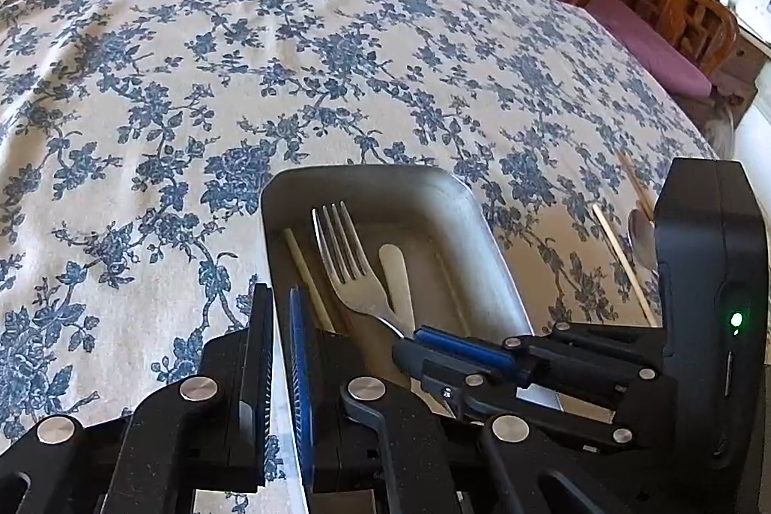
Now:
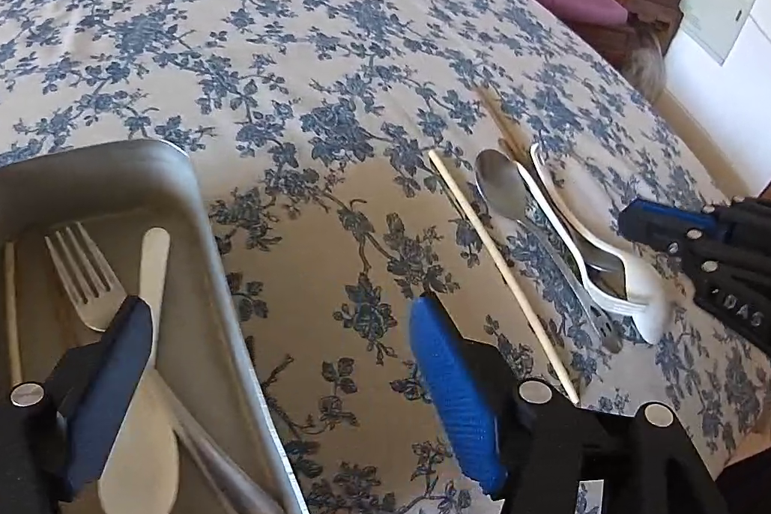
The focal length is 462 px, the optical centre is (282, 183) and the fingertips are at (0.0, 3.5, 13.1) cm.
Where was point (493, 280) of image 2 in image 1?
[638, 314]
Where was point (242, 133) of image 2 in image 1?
[458, 168]
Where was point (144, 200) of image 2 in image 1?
[399, 218]
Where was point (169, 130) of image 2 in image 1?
[397, 155]
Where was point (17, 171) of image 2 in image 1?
[309, 175]
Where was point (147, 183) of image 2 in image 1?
[410, 204]
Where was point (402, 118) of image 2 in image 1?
[570, 173]
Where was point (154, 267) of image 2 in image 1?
[400, 279]
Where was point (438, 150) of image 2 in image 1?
[598, 204]
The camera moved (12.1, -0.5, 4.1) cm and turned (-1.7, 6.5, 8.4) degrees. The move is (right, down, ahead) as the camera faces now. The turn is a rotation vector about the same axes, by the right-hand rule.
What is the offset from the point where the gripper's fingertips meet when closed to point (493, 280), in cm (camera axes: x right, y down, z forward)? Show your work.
Same point in image 1: (638, 314)
Lens distortion: too large to triangulate
Depth ≈ 25.0 cm
Right of the camera ≈ 12.5 cm
Down from the camera ≈ 5.7 cm
Offset = (right, down, depth) - fingertips = (12.5, 5.7, 25.0) - (0.0, 3.5, 13.1) = (12.5, 2.2, 11.9) cm
Between the fingers? no
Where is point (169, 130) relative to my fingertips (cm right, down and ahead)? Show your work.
Same point in image 1: (397, 155)
Lens distortion: small
Without the rotation = (397, 155) rotated by (1.7, -6.5, -8.4) degrees = (337, 130)
Parallax in x = 337 - 169 = 168 px
Pixels from centre = 337 - 282 = 55 px
Depth = (focal length × move right - pixels from centre × move ahead) / parallax = (462 × 12.1 - 55 × 4.1) / 168 = (5590.2 - 225.5) / 168 = 5364.7 / 168 = 31.9 cm
Right of the camera ≈ -8.0 cm
Down from the camera ≈ -3.8 cm
Offset = (right, down, depth) - fingertips = (-8.0, -3.8, 31.9) - (0.0, 3.5, 13.1) = (-8.0, -7.3, 18.8) cm
Between the fingers? no
